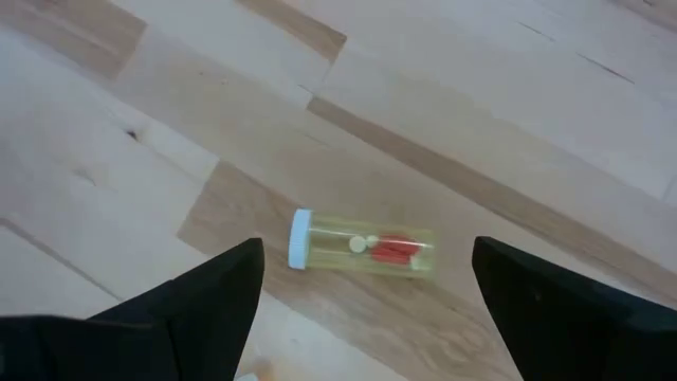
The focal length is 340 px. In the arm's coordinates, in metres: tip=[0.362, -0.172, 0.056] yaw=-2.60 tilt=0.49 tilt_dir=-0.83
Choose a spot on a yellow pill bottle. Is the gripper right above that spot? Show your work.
Yellow pill bottle: at (361, 246)
Going straight down, the gripper lands at: (375, 248)
Error right in the image ~ -0.007 m
Error up in the image ~ 0.002 m
Image right, in the arm's axes = (cos(yaw), sin(yaw)) = (cos(-2.60), sin(-2.60)) = (-0.857, -0.516)
Image up, in the arm's axes = (-sin(yaw), cos(yaw)) = (0.516, -0.857)
Move = error right * image right + error up * image up = -0.007 * (-0.857, -0.516) + 0.002 * (0.516, -0.857) = (0.007, 0.002) m
Target = tip + move = (0.362, -0.172) + (0.007, 0.002) = (0.369, -0.170) m
Length of the move = sqrt(0.007**2 + 0.002**2) = 0.007 m
Lined up (within 0.02 m)? 0.007 < 0.02, so yes
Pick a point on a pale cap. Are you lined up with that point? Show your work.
Pale cap: at (300, 238)
Going straight down, the gripper lands at: (375, 248)
Error right in the image ~ -0.032 m
Error up in the image ~ 0.005 m
Image right, in the arm's axes = (cos(yaw), sin(yaw)) = (cos(-2.60), sin(-2.60)) = (-0.857, -0.516)
Image up, in the arm's axes = (-sin(yaw), cos(yaw)) = (0.516, -0.857)
Move = error right * image right + error up * image up = -0.032 * (-0.857, -0.516) + 0.005 * (0.516, -0.857) = (0.030, 0.012) m
Target = tip + move = (0.362, -0.172) + (0.030, 0.012) = (0.392, -0.160) m
Length of the move = sqrt(0.030**2 + 0.012**2) = 0.032 m
Lined up (within 0.02 m)? 0.032 >= 0.02, so no
